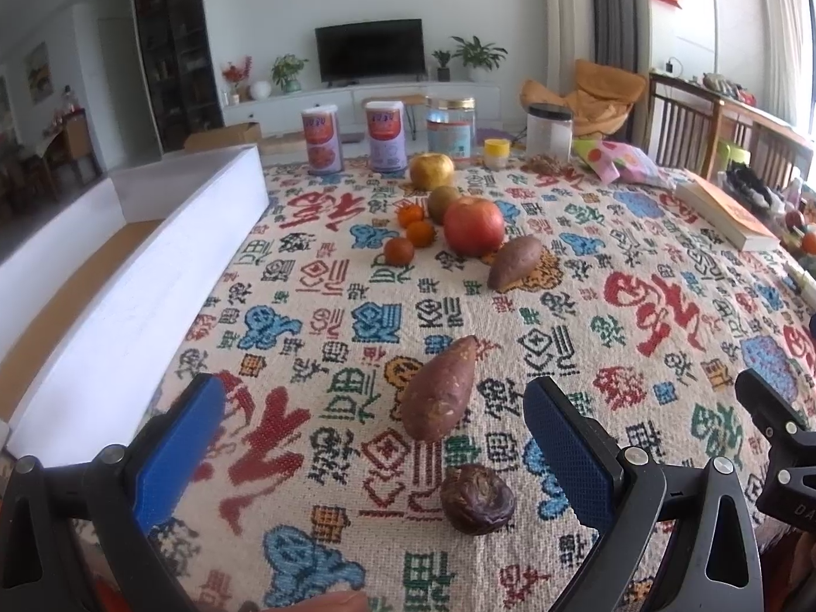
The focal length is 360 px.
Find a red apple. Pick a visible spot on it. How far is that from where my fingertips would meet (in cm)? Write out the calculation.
Where the fingertips would meet: at (371, 368), depth ≈ 13.1 cm
Red apple: at (475, 229), depth ≈ 35.3 cm
Ahead = object depth − fingertip depth = 35.3 − 13.1 = 22.2 cm
Right of the fingertips ≈ 10.5 cm
Down from the fingertips ≈ -8.1 cm
Distance = √(ahead² + right² + down²) = √(22.2² + 10.5² + (-8.1)²) = 25.9 cm
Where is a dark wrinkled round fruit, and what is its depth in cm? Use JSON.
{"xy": [479, 501], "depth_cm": 15.7}
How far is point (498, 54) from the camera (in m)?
2.393
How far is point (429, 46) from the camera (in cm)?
247.1
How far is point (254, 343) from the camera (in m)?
0.303
